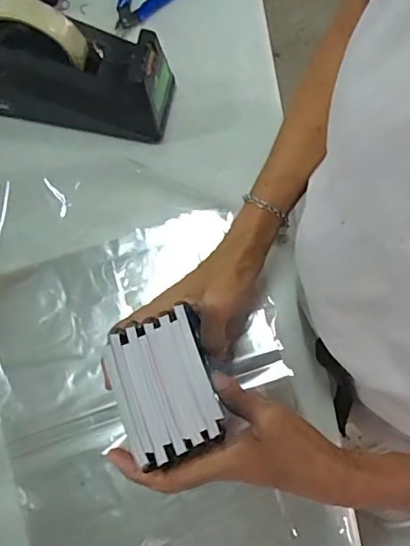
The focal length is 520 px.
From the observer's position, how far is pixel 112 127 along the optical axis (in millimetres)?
522

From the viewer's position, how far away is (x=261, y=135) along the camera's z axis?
0.53 meters

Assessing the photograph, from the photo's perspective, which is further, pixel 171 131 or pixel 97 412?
pixel 171 131

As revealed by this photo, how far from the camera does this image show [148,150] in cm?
52.9

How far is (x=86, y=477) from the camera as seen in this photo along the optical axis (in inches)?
18.63

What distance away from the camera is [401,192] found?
24.0cm

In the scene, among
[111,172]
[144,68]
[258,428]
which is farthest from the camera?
[111,172]

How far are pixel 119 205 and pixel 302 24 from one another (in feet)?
4.45

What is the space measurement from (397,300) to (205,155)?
0.30 m

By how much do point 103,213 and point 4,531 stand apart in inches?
11.68

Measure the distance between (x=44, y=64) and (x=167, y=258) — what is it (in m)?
0.21

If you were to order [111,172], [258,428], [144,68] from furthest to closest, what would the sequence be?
[111,172], [144,68], [258,428]

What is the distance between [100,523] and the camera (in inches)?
18.24

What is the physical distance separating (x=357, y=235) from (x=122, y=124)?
314 mm

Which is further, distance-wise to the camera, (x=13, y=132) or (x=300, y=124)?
(x=13, y=132)

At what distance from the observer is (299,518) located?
44.8 centimetres

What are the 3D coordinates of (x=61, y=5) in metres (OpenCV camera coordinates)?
(-0.154, -0.296, 0.575)

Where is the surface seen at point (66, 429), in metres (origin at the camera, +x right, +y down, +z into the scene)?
(-0.122, 0.140, 0.477)

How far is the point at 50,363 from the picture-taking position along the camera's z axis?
49.1cm

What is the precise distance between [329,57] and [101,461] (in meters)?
0.39

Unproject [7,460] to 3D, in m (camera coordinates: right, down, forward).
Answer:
(-0.172, 0.165, 0.474)

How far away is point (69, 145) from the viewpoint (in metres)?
0.54
